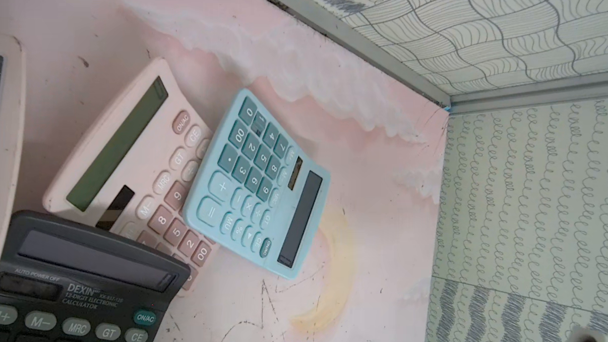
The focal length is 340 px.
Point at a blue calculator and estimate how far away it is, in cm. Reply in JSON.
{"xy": [259, 192], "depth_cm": 30.6}
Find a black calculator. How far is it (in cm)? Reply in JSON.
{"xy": [54, 333], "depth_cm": 21.6}
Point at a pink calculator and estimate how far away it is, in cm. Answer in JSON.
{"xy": [124, 177], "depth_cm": 23.1}
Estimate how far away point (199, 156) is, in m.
0.273
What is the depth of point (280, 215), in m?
0.335
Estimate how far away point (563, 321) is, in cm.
57.3
